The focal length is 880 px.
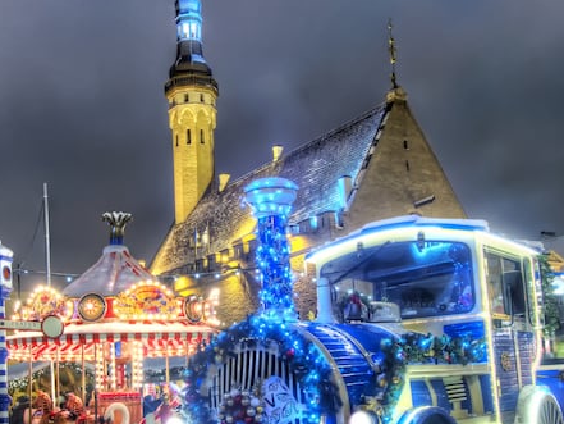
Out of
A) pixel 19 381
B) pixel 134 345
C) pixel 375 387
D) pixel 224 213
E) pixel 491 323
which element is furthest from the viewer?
pixel 224 213

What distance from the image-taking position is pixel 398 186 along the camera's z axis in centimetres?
3597

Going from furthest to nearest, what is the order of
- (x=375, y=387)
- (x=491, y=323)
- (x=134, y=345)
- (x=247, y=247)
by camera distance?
(x=247, y=247) → (x=134, y=345) → (x=491, y=323) → (x=375, y=387)

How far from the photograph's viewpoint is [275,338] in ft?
27.4

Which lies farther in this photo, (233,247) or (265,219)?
(233,247)

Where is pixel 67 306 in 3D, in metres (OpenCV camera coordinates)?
(-4.62, 2.04, 18.71)

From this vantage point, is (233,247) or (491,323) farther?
(233,247)

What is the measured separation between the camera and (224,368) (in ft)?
28.9

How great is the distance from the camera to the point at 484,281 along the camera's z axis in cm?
1022

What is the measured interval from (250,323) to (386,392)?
1472 mm

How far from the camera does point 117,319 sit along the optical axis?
19.1 m

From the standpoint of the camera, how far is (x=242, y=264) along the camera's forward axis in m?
38.5

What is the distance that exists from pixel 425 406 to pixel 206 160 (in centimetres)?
4551

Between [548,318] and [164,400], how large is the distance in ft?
27.0

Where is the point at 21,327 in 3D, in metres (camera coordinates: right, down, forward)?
(-3.69, 1.63, 12.25)

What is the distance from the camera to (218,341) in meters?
8.84

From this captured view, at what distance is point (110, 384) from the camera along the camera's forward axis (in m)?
22.4

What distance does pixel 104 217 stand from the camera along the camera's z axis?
2206 centimetres

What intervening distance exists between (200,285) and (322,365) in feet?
122

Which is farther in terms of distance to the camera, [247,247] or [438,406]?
[247,247]

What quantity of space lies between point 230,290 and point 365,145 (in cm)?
932

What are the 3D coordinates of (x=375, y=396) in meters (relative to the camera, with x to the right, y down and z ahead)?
(0.86, 1.70, 8.16)

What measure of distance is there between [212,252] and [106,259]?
21.4 metres
